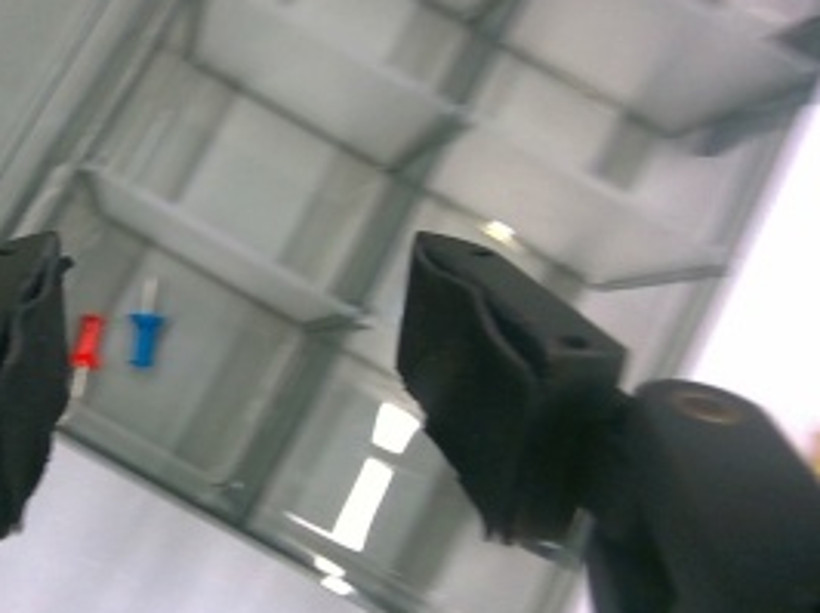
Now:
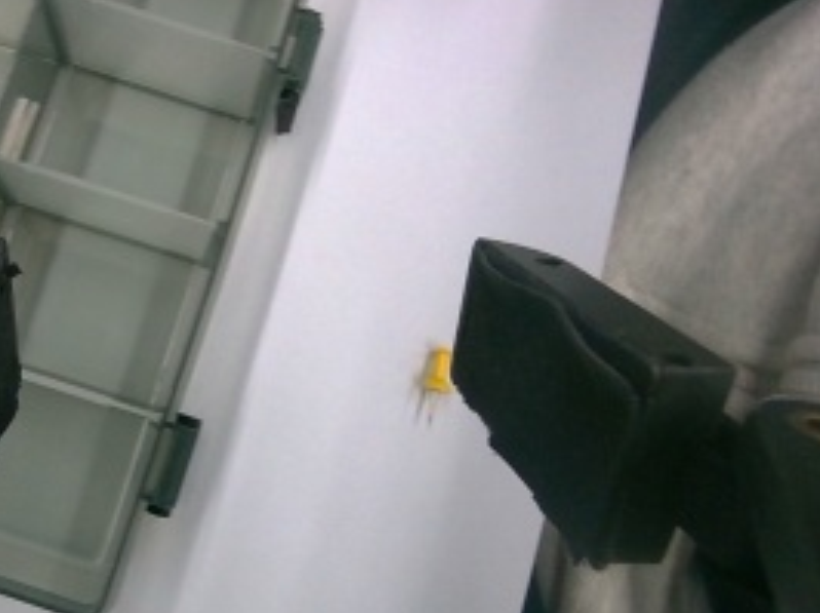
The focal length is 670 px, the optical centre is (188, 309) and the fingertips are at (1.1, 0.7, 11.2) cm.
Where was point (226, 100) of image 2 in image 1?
[659, 104]
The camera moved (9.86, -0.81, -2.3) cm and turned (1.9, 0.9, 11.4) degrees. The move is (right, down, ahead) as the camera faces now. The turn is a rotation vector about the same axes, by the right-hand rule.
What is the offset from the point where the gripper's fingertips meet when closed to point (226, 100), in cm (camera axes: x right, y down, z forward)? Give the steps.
Match in image 1: (659, 104)
Lens distortion: small
Corrected for the turn = (659, 104) rotated by (-1.9, -0.9, -11.4) degrees = (592, 44)
Disparity in x = 592 − 226 = 366 px
Pixels from centre = 592 − 188 = 404 px
Depth = (focal length × move right − pixels from centre × move ahead) / disparity = (670 × 9.86 − 404 × (-2.3)) / 366 = (6606.2 − (-929.2)) / 366 = 7535.4 / 366 = 20.6 cm
Right of the camera = (x − centre x) × depth / focal length = (226 − 188) × 20.6 / 670 = 1.2 cm
Down from the camera = (y − centre y) × depth / focal length = (100 − 309) × 20.6 / 670 = -6.4 cm
From the fingertips = (right, down, depth) − fingertips = (1.2, -6.4, 20.6) − (1.1, 0.7, 11.2) = (0.1, -7.1, 9.4) cm
If I closed now, would that point be between the fingertips? no
